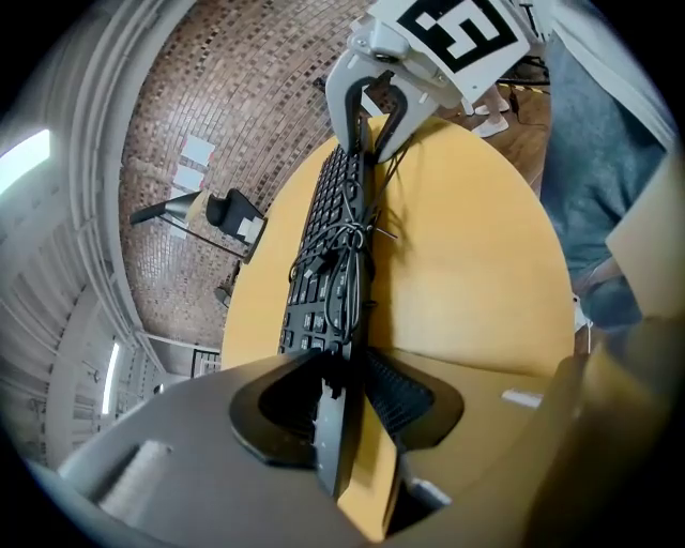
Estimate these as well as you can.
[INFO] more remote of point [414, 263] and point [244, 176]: point [244, 176]
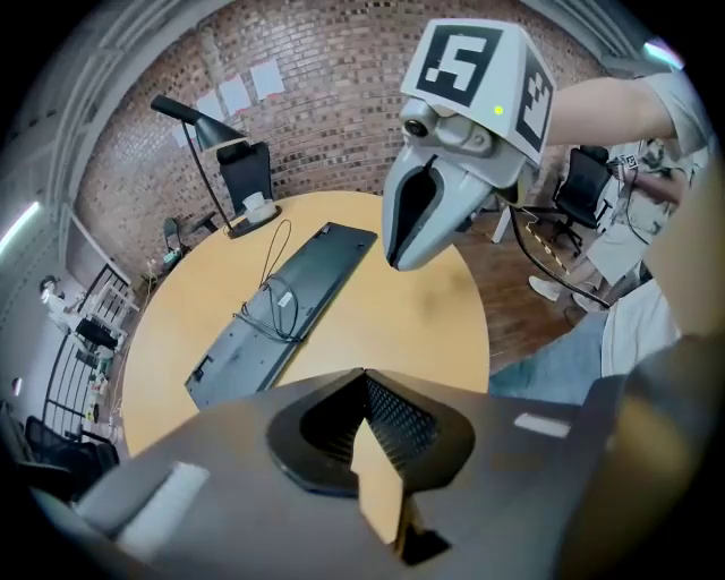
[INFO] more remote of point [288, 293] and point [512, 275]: point [512, 275]
